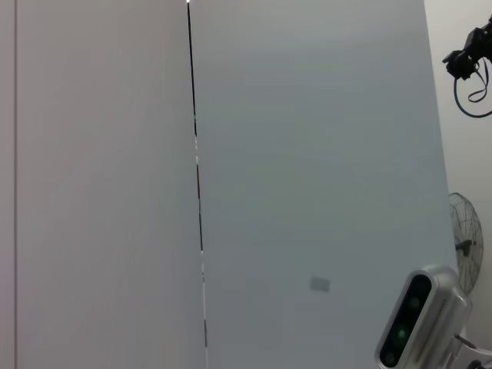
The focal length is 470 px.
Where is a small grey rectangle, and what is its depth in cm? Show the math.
Location: (318, 284)
Opposite edges: (311, 282), (329, 286)
Size in the image = sqrt((329 - 311)^2 + (286 - 282)^2) = 18 px
Physical size: about 2.8 cm
Depth = focal length * physical size / size in the image = 470 * 2.8 / 18 = 73.1 cm
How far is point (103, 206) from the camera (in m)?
0.559
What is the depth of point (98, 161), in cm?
56.0
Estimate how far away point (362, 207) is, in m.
0.730
